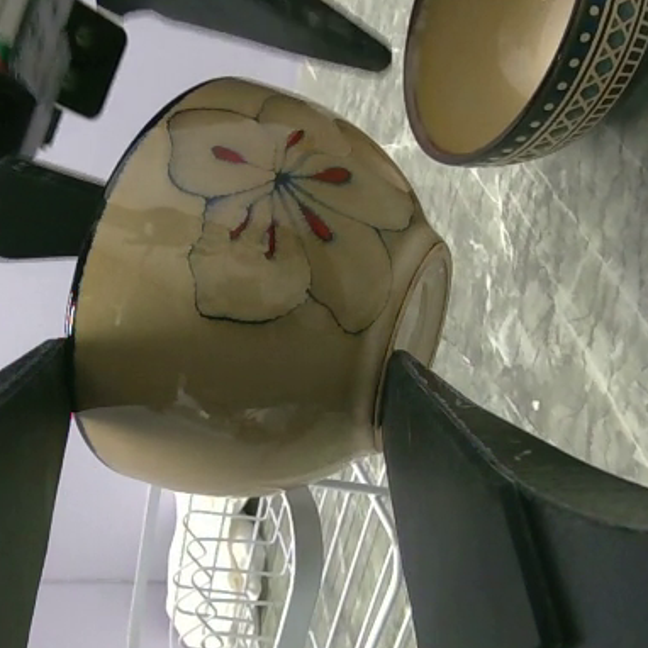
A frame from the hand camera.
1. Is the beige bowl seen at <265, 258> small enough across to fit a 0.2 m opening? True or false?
True
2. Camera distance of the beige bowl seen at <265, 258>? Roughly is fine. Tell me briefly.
Estimated at 0.13 m.
